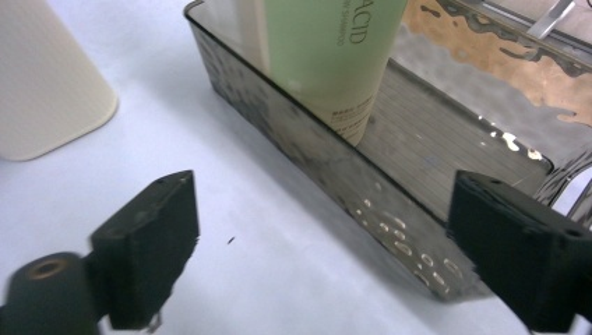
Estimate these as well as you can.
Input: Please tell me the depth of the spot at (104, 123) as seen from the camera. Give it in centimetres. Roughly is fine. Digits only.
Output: 26
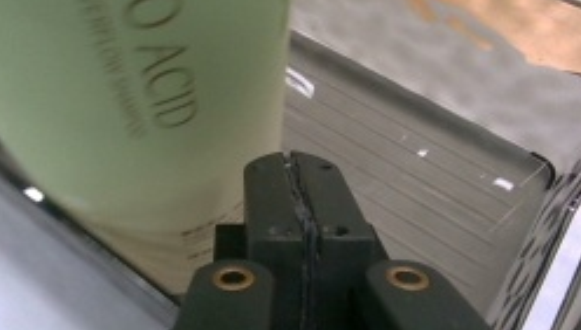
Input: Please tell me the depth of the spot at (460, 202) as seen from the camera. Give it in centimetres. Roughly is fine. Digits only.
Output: 22
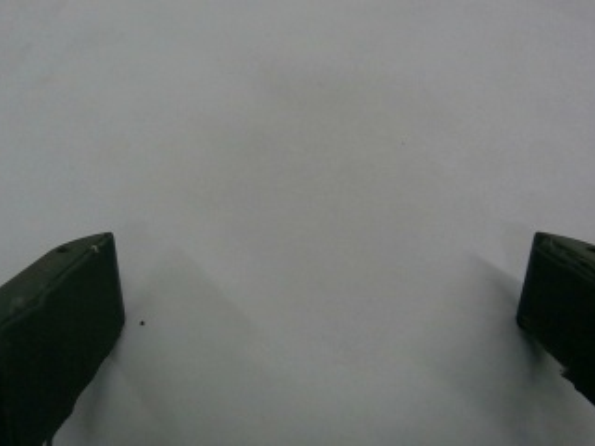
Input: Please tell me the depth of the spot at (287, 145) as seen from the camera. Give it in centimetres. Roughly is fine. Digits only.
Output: 12
